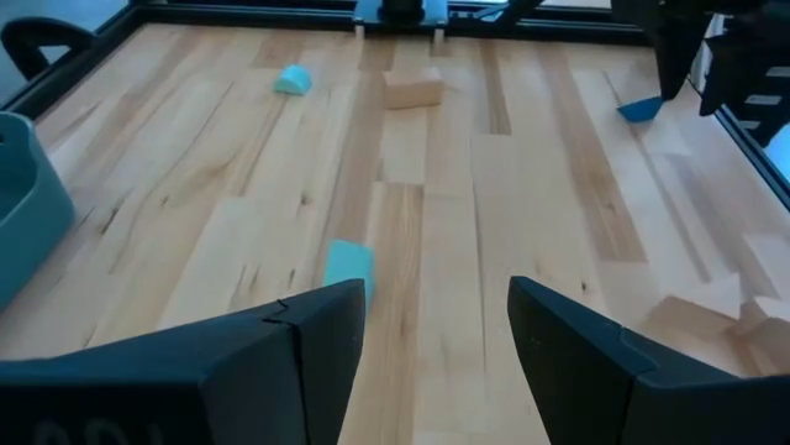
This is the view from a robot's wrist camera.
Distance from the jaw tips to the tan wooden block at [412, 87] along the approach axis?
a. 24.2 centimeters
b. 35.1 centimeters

b. 35.1 centimeters

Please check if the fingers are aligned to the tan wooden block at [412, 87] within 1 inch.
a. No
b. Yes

a. No

